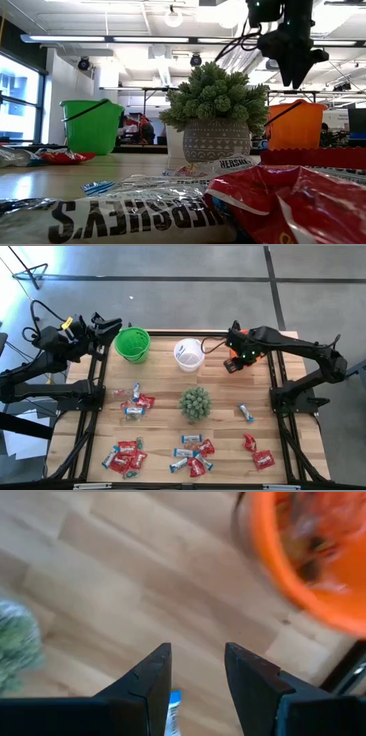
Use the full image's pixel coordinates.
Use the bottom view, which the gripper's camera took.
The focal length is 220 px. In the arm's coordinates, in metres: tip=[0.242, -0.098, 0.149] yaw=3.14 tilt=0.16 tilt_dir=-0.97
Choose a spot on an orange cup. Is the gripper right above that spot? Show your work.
Orange cup: at (328, 539)
Spot straight below the gripper: (202, 600)
Gap right in the image ~ 0.132 m
Gap up in the image ~ 0.069 m
Image right, in the arm's axes = (cos(yaw), sin(yaw)) = (cos(3.14), sin(3.14)) = (-1.000, 0.002)
Image up, in the arm's axes = (-sin(yaw), cos(yaw)) = (-0.002, -1.000)
Move = gap right * image right + gap up * image up = 0.132 * (-1.000, 0.002) + 0.069 * (-0.002, -1.000) = (-0.132, -0.069) m
Target = tip + move = (0.242, -0.098) + (-0.132, -0.069) = (0.110, -0.167) m
Distance to move = sqrt((-0.132)**2 + (-0.069)**2) = 0.149 m
Lined up (within 0.02 m)? 0.149 >= 0.02, so no
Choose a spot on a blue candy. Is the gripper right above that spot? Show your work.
Blue candy: at (174, 714)
Spot straight below the gripper: (202, 600)
Gap right in the image ~ -0.033 m
Gap up in the image ~ -0.151 m
Image right, in the arm's axes = (cos(yaw), sin(yaw)) = (cos(3.14), sin(3.14)) = (-1.000, 0.002)
Image up, in the arm's axes = (-sin(yaw), cos(yaw)) = (-0.002, -1.000)
Move = gap right * image right + gap up * image up = -0.033 * (-1.000, 0.002) + (-0.151) * (-0.002, -1.000) = (0.033, 0.151) m
Target = tip + move = (0.242, -0.098) + (0.033, 0.151) = (0.275, 0.053) m
Distance to move = sqrt(0.033**2 + 0.151**2) = 0.155 m
Lined up (within 0.02 m)? 0.155 >= 0.02, so no
